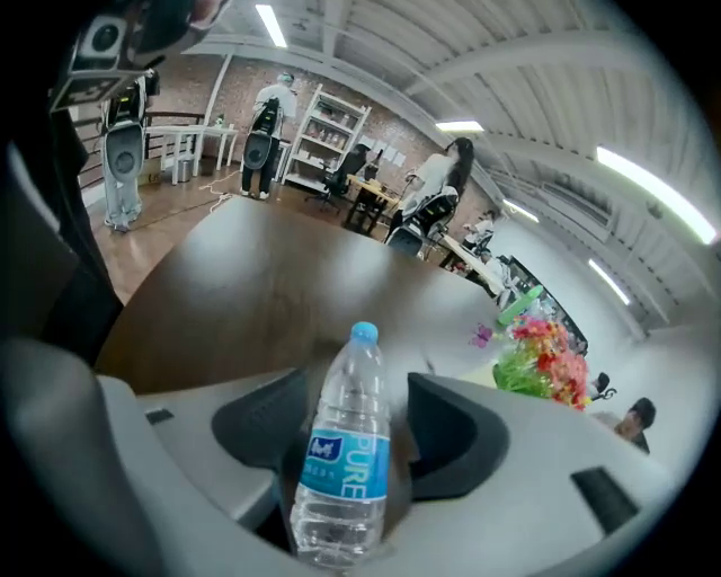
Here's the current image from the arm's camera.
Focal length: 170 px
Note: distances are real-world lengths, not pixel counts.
(1) Measure point (459, 177) to point (447, 151), straight line.
Solution: I'd say 0.9ft.
(2) I'd like the distance from the camera to point (247, 188).
Solution: It's about 7.0ft away.
(3) What's the camera depth reading for point (343, 129)?
Solution: Around 8.5ft.
(4) checking depth order, point (421, 156) or point (459, 177) nearer the camera?
Solution: Point (459, 177) is closest.
